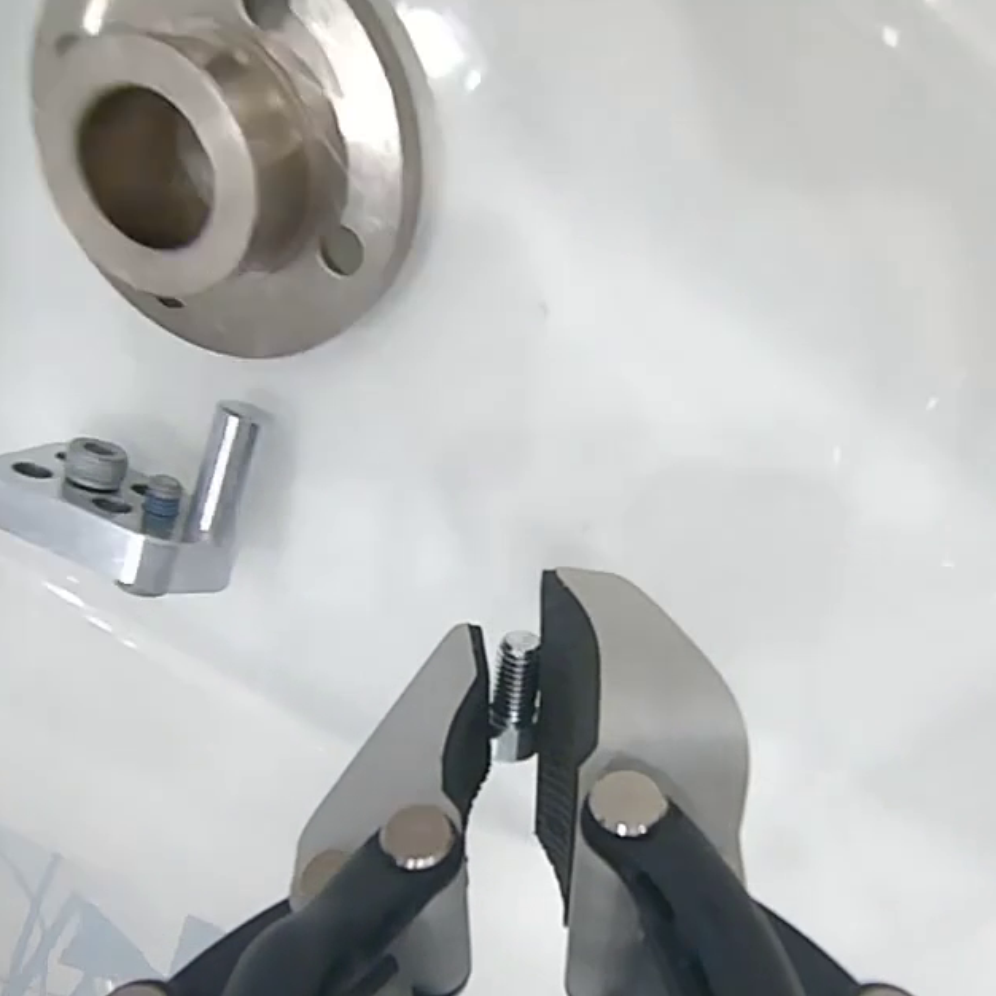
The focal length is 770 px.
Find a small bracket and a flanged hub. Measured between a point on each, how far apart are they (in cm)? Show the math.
Small bracket: at (108, 506), depth ≈ 14.1 cm
Flanged hub: at (234, 171), depth ≈ 9.5 cm
Difference in the image plane ≈ 5.6 cm
Depth difference = 14.1 - 9.5 = 4.6 cm
Straight-line distance = √(difference in the image plane² + depth difference²) = √(5.6² + 4.6²) = 7.2 cm
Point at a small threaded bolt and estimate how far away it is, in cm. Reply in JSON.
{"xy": [509, 705], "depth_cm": 11.9}
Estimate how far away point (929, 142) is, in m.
0.10
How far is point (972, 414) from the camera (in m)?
0.12
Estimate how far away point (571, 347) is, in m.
0.12
